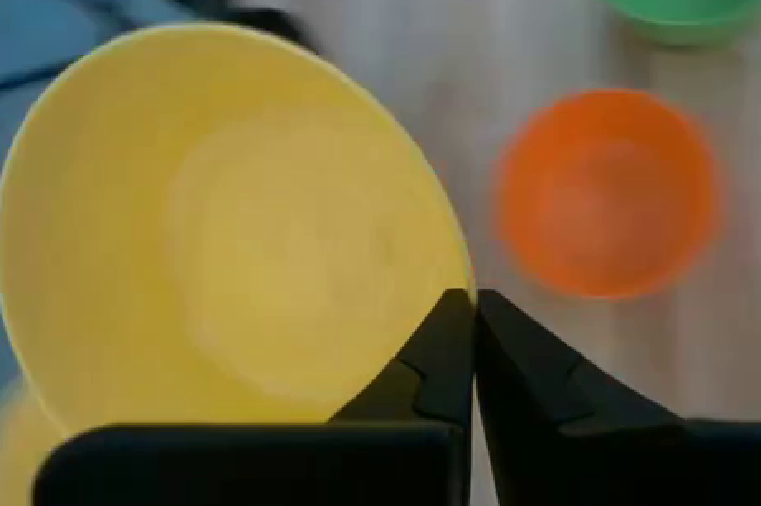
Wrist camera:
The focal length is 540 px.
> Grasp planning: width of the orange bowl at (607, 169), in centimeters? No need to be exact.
About 13 cm, judging by the image.
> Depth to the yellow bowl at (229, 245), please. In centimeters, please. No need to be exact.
16 cm or so.
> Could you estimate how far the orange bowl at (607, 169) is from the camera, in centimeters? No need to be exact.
Close to 34 cm.
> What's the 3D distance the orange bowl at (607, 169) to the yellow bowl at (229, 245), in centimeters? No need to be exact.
About 25 cm, straight-line.
